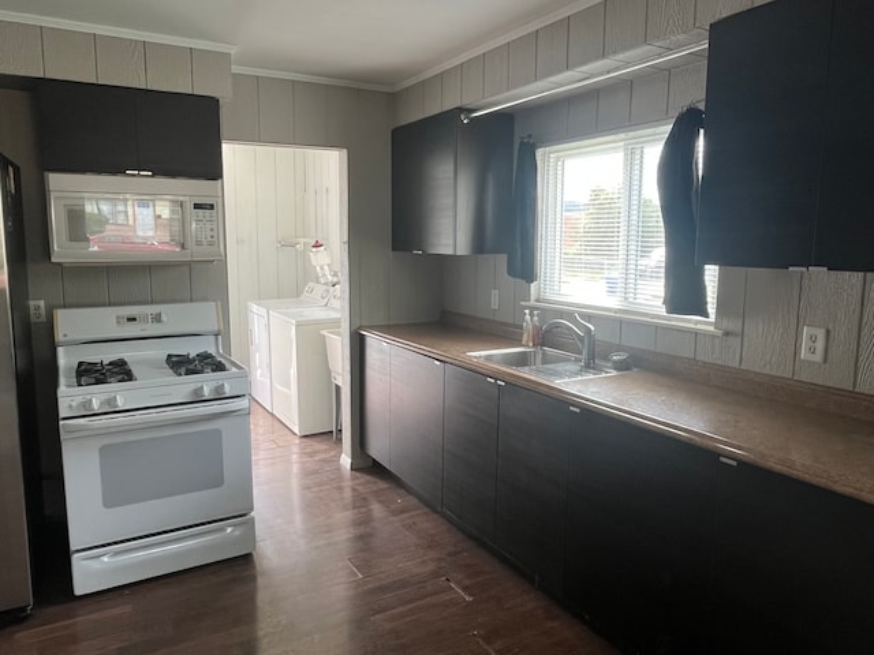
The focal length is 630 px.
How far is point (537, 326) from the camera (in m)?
3.20
